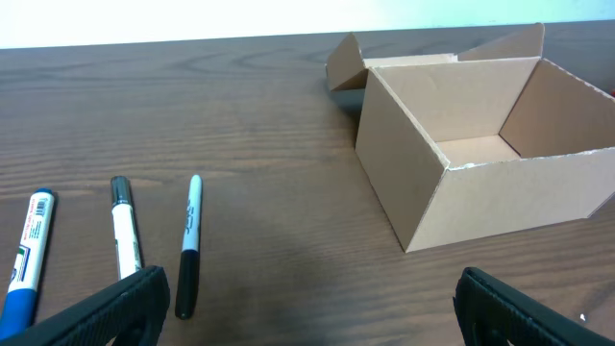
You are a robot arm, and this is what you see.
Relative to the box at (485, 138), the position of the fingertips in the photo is lower.
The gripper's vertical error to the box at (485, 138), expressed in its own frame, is 2 in down.
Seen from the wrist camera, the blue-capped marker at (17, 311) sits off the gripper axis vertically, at 4 in down.
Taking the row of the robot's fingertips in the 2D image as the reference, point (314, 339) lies below it.
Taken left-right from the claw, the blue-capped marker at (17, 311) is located 7 in to the left.
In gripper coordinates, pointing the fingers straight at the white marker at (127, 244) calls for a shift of 5 in to the left and 3 in down.
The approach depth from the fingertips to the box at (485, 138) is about 11 in.
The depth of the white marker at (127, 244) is 9 in.
